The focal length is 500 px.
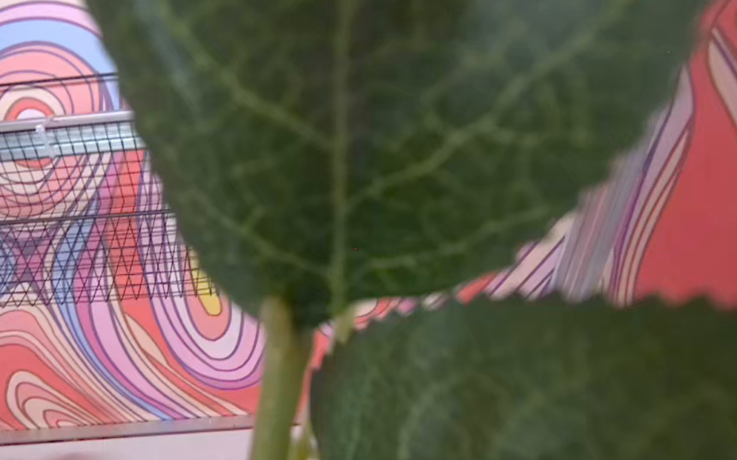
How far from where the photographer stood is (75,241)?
553 mm

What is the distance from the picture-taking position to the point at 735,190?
49.5 centimetres

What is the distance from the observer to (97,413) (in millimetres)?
696

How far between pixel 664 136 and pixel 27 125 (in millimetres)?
627

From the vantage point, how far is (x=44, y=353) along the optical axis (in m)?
0.62

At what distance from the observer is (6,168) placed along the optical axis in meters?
0.49

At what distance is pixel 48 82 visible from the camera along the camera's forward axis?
459 mm

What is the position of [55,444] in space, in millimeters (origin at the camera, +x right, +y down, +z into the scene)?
(-470, 306, 655)

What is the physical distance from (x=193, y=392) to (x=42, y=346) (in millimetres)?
230

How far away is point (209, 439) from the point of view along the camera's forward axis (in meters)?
0.69

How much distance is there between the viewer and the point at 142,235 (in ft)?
1.87

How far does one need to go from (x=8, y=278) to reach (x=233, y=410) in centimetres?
37.5

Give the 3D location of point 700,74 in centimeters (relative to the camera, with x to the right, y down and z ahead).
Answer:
(27.8, -12.7, 52.5)

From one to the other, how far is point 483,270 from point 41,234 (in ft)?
2.04

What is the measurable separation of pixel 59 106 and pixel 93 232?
15.1 centimetres

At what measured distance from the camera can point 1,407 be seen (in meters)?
0.65

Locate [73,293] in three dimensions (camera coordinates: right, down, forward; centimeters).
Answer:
(-39.2, 7.9, 58.7)
